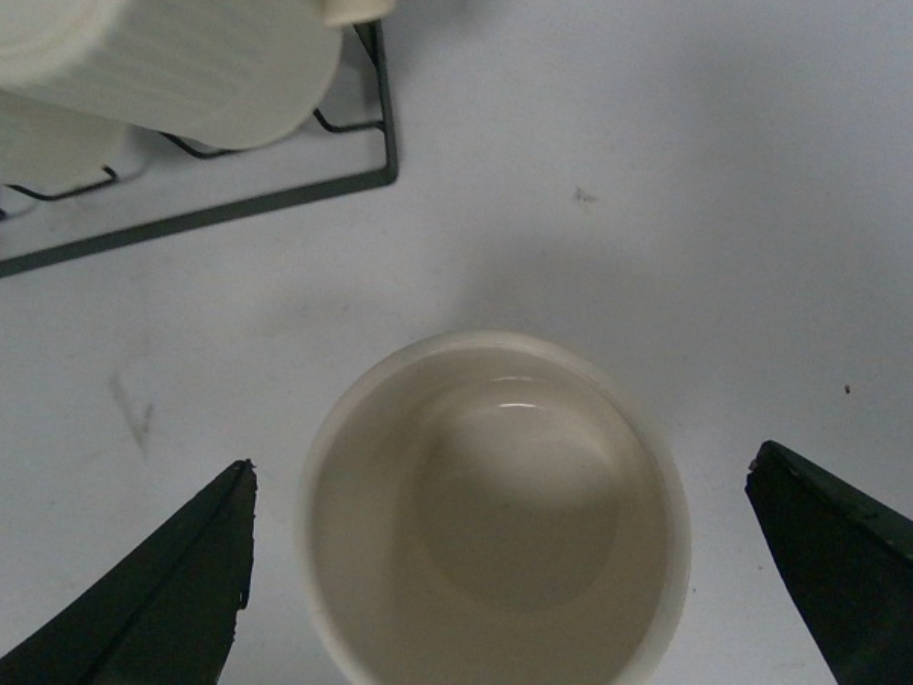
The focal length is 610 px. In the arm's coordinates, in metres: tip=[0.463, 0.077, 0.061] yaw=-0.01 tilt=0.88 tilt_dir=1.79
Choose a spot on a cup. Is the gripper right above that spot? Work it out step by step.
Cup: pixel (495, 529)
Spot straight below the gripper: (539, 500)
Error right in the picture ≈ -0.016 m
Error up in the picture ≈ -0.010 m
Picture right, in the arm's axes = (cos(yaw), sin(yaw)) = (cos(-0.01), sin(-0.01)) = (1.000, -0.010)
Picture up, in the arm's axes = (-sin(yaw), cos(yaw)) = (0.010, 1.000)
Move = error right · picture right + error up · picture up = -0.016 · (1.000, -0.010) + (-0.010) · (0.010, 1.000) = (-0.016, -0.010) m
Target = tip + move = (0.463, 0.077) + (-0.016, -0.010) = (0.447, 0.067) m
Length of the move = √((-0.016)² + (-0.010)²) = 0.019 m
Lined up (within 0.02 m)? 0.019 < 0.02, so yes
